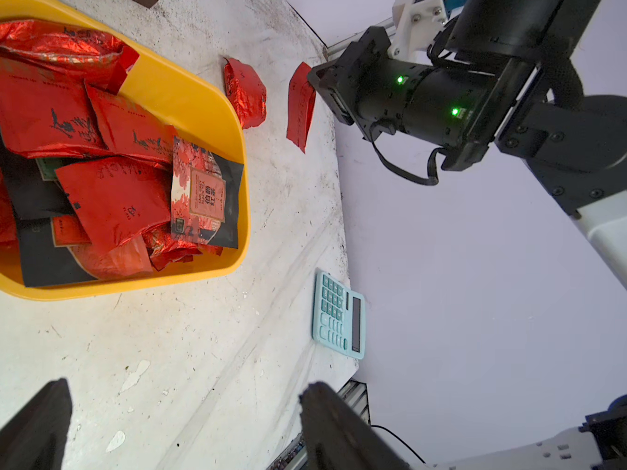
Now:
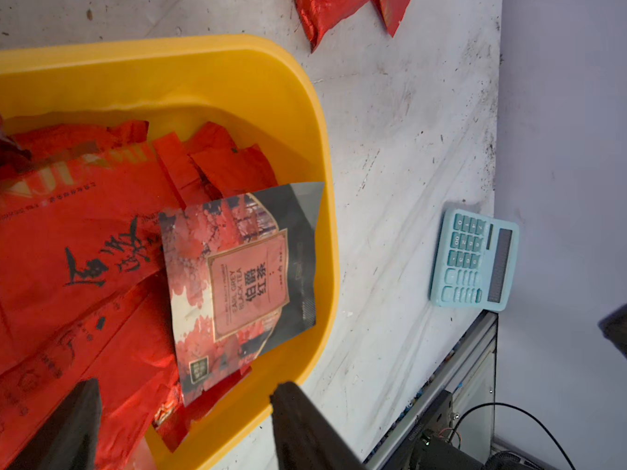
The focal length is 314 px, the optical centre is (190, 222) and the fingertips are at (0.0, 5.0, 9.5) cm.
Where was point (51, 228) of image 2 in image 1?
[128, 120]
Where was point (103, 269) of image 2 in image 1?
[146, 146]
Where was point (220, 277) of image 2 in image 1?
[195, 180]
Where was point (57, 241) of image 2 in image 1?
[130, 125]
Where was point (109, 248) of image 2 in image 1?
[149, 141]
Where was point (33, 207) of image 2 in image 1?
[122, 109]
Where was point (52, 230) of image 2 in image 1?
[129, 121]
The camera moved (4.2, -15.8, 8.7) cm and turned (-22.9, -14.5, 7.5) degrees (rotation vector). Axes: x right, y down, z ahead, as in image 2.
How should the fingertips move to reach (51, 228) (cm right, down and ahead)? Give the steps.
Same point in image 1: (128, 120)
Lens distortion: small
With the camera's turn undone = (128, 120) rotated by (22.9, 14.5, -7.5) degrees = (179, -38)
Disparity in y = -38 − 228 = -266 px
Pixels from centre = -38 − 222 = -260 px
Depth = (focal length × move down − pixels from centre × move ahead) ÷ disparity = (314 × (-15.8) − (-260) × 8.7) ÷ (-266) = (-4961.2 − (-2262)) ÷ (-266) = -2699.2 ÷ (-266) = 10.1 cm
Right of the camera = (x − centre x) × depth ÷ focal length = (51 − 190) × 10.1 ÷ 314 = -4.5 cm
Down from the camera = (y − centre y) × depth ÷ focal length = (228 − 222) × 10.1 ÷ 314 = 0.2 cm
From the fingertips = (right, down, depth) − fingertips = (-4.5, 0.2, 10.1) − (0.0, 5.0, 9.5) = (-4.5, -4.8, 0.6) cm
Is that point where the fingertips would close? no
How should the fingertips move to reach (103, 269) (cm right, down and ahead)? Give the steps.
Same point in image 1: (146, 146)
Lens distortion: small
With the camera's turn undone = (146, 146) rotated by (22.9, 14.5, -7.5) degrees = (205, -6)
Disparity in y = -6 − 269 = -275 px
Pixels from centre = -6 − 222 = -228 px
Depth = (focal length × move down − pixels from centre × move ahead) ÷ disparity = (314 × (-15.8) − (-228) × 8.7) ÷ (-275) = (-4961.2 − (-1983.6)) ÷ (-275) = -2977.6 ÷ (-275) = 10.8 cm
Right of the camera = (x − centre x) × depth ÷ focal length = (103 − 190) × 10.8 ÷ 314 = -3.0 cm
Down from the camera = (y − centre y) × depth ÷ focal length = (269 − 222) × 10.8 ÷ 314 = 1.6 cm
From the fingertips = (right, down, depth) − fingertips = (-3.0, 1.6, 10.8) − (0.0, 5.0, 9.5) = (-3.0, -3.4, 1.3) cm
Is that point where the fingertips would close? no
